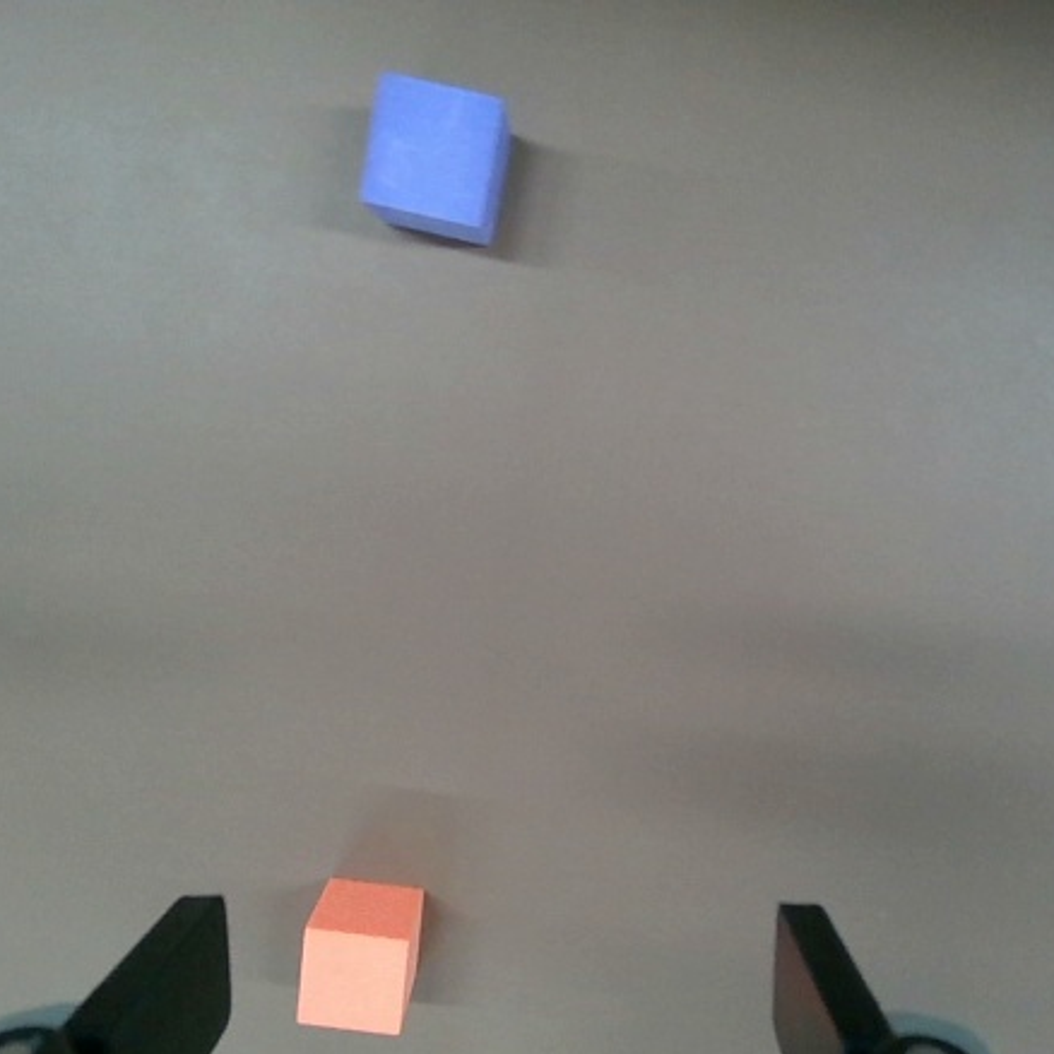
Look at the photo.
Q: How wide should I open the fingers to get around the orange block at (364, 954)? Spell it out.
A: Sixty-seven millimetres
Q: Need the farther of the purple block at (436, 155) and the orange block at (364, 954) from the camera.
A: The orange block
